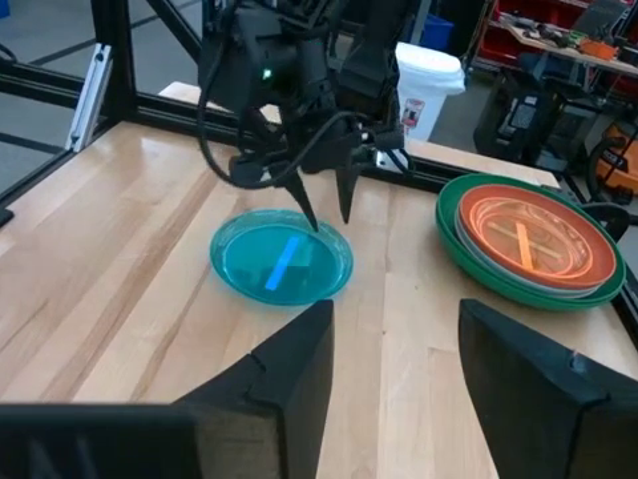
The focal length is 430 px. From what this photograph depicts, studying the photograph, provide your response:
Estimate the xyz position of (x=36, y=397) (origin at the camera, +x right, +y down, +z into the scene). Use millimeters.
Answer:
(-207, 116, 327)

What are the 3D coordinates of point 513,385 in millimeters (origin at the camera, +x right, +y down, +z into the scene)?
(35, 26, 73)

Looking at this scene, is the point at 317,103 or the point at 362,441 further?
the point at 317,103

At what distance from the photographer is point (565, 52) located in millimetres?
2516

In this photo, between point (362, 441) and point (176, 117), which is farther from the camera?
point (176, 117)

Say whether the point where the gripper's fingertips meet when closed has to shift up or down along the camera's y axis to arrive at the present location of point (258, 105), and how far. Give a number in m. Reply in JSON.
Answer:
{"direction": "up", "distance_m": 0.132}

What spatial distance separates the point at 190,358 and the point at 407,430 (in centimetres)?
19.1

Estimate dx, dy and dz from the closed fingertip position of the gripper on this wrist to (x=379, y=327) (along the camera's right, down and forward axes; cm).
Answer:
(4.2, 7.0, 32.1)

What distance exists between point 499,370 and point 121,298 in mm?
396

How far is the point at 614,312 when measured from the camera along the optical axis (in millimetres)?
500

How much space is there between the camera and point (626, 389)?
0.06 meters

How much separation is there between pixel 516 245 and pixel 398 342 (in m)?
0.21

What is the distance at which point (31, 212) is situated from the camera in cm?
48.5

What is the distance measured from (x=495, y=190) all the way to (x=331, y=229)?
24.3cm

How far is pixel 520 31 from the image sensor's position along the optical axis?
8.822 ft

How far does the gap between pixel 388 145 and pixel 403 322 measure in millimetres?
183

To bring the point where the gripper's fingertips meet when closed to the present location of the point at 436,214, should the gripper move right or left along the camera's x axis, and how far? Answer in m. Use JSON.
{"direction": "right", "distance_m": 0.130}

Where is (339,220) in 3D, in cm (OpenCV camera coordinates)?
(2.8, -2.5, 56.3)

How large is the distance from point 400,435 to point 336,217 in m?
0.30

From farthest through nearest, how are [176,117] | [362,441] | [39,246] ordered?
[176,117] > [39,246] > [362,441]

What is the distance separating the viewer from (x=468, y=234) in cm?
49.2

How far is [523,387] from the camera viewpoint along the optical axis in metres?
0.07

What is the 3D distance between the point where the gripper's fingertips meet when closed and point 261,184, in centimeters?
32.4

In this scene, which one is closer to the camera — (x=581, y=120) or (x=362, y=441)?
(x=362, y=441)

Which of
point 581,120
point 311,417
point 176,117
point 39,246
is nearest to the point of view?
point 311,417

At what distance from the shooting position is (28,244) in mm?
446

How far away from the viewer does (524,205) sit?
1.879 feet
